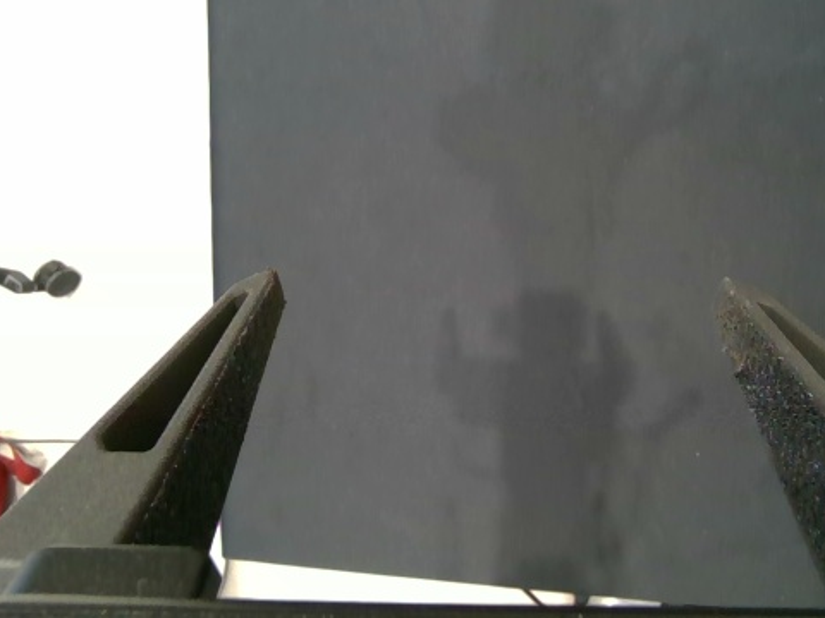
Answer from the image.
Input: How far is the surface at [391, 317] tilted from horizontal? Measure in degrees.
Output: About 0°.
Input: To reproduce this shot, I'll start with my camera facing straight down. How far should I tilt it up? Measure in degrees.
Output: About 14°.
